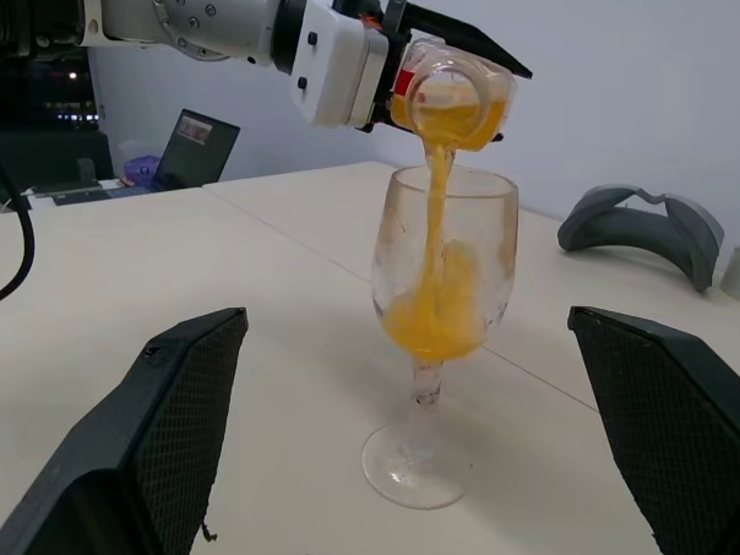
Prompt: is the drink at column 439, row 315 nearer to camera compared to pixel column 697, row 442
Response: no

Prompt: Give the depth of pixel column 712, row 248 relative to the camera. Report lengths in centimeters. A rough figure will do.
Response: 50 cm

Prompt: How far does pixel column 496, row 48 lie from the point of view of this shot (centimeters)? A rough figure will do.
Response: 26 cm

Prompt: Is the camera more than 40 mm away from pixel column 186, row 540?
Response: yes

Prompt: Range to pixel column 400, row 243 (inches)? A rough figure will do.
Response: 8 in

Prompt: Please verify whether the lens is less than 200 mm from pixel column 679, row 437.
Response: yes

